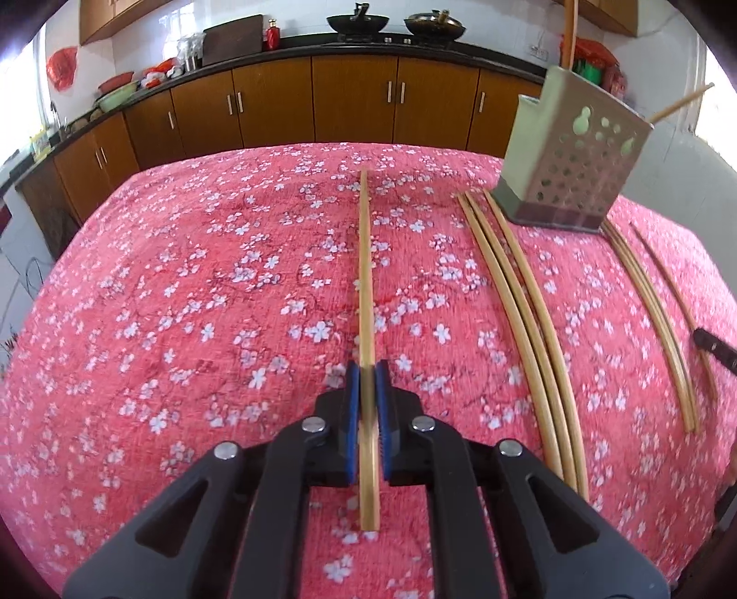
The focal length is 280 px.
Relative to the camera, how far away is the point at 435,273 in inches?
6.78

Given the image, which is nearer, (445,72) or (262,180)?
(262,180)

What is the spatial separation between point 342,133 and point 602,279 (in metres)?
1.326

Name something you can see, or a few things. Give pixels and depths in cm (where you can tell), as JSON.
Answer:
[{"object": "perforated holder", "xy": [571, 156], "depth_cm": 16.0}, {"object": "dark counter", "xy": [295, 46]}, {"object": "red bottle", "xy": [272, 35]}, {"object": "dark board", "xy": [232, 39]}]

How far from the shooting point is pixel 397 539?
8.3cm

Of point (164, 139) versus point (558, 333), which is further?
point (164, 139)

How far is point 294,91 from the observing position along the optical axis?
3.294 feet

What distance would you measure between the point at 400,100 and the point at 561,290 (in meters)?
1.274

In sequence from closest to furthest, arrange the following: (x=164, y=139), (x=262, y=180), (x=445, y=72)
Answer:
(x=262, y=180)
(x=445, y=72)
(x=164, y=139)

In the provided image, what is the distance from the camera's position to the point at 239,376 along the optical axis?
125mm

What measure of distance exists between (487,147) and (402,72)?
57.9 cm

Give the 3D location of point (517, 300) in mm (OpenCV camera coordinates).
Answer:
(93, 0, 158)

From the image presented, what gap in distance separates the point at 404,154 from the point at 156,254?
0.875 feet

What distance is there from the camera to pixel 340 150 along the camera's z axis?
0.289 m

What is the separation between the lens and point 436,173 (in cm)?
25.5

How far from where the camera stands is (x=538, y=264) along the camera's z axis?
0.183 metres

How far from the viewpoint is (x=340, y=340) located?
0.462 feet

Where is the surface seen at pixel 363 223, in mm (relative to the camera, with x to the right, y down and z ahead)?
(-2, -55, 194)
